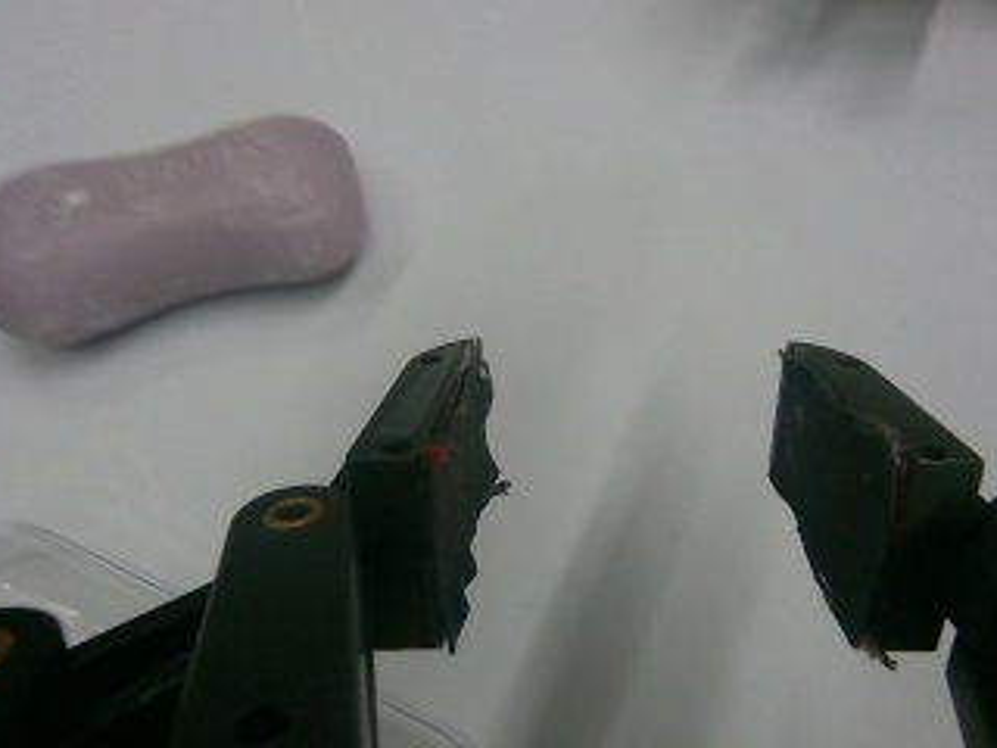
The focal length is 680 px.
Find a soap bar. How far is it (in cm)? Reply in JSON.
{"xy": [166, 225], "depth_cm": 16.3}
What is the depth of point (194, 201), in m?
0.17
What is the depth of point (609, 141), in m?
0.22
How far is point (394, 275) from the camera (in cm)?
19.0
